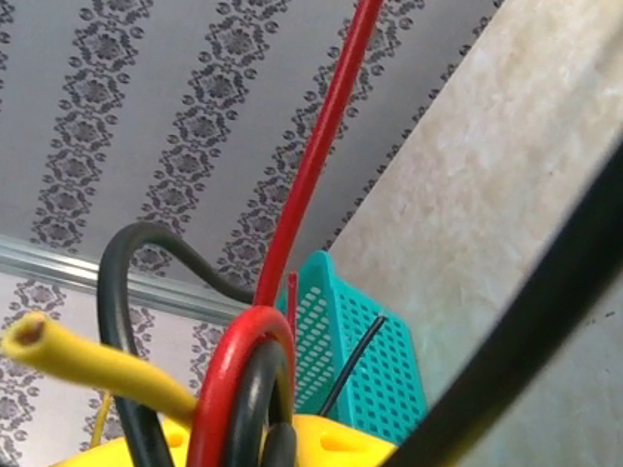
[INFO] farther from camera (the point at (582, 28) vs the point at (278, 168)): The point at (278, 168).
[INFO] camera range to the point at (467, 319): 19.0 inches.
[INFO] the point at (101, 402) depth estimate: 29.0 inches.
[INFO] depth of the point at (264, 48): 25.4 inches.
[INFO] real distance the point at (467, 319) to the point at (278, 168): 14.1 inches.
[INFO] the point at (101, 402) to the point at (190, 132) dist: 14.5 inches.
[INFO] the point at (73, 174) distance from lens: 28.9 inches.
